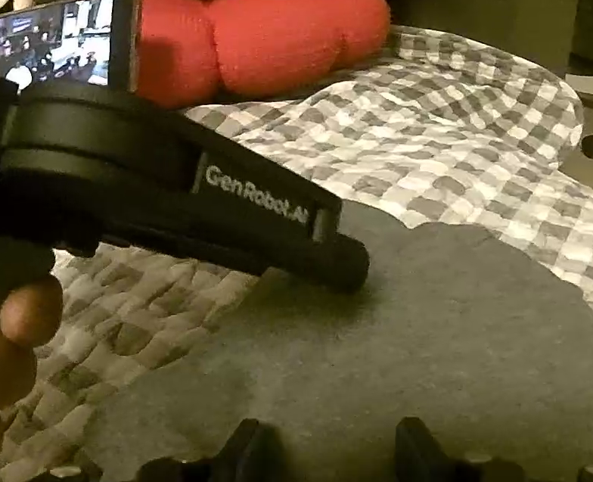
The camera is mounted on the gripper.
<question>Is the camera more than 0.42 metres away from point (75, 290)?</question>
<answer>No.</answer>
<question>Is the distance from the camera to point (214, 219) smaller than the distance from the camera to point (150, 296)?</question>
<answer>Yes.</answer>
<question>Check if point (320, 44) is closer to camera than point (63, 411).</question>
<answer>No.</answer>
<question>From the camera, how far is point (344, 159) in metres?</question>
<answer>Around 0.371 metres.</answer>
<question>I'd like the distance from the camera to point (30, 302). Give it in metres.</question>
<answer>Around 0.130 metres.</answer>
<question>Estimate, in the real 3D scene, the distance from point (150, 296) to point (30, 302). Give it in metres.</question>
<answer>Around 0.139 metres.</answer>
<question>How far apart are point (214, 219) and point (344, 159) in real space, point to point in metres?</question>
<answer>Around 0.264 metres.</answer>
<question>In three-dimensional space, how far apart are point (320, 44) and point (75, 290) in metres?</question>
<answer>Around 0.293 metres.</answer>
